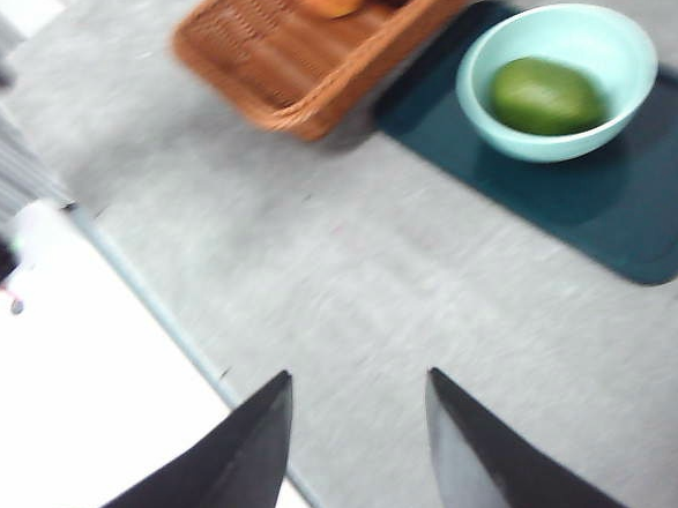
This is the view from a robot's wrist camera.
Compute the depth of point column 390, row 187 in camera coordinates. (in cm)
42.1 cm
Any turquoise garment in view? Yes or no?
no
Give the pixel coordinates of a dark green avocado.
column 544, row 95
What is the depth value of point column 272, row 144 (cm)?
48.0 cm
